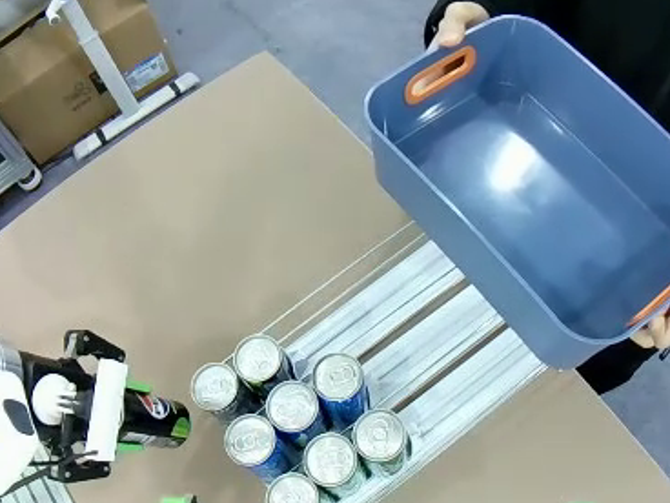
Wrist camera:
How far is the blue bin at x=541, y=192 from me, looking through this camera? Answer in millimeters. 591 millimeters
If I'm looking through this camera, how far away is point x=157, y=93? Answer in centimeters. 219.7 centimeters
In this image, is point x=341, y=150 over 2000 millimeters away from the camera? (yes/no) no
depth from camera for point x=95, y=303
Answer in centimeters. 87.2 centimeters
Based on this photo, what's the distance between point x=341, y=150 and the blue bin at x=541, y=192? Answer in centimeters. 39.9 centimeters
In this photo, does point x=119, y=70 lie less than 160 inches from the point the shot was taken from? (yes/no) yes
